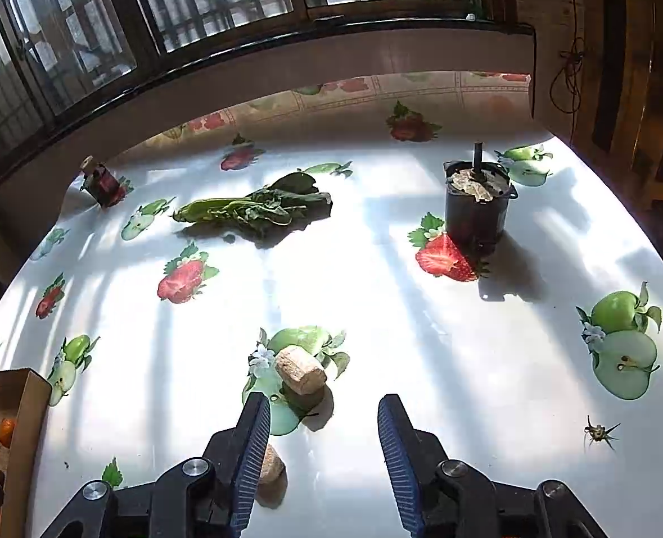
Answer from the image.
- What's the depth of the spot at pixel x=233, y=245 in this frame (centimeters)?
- around 35.8 centimeters
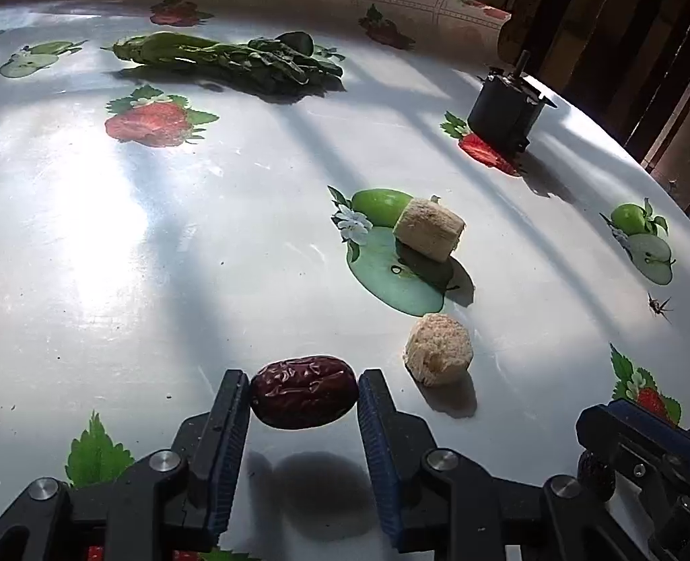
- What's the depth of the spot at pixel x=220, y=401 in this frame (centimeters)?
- around 9.7 centimeters
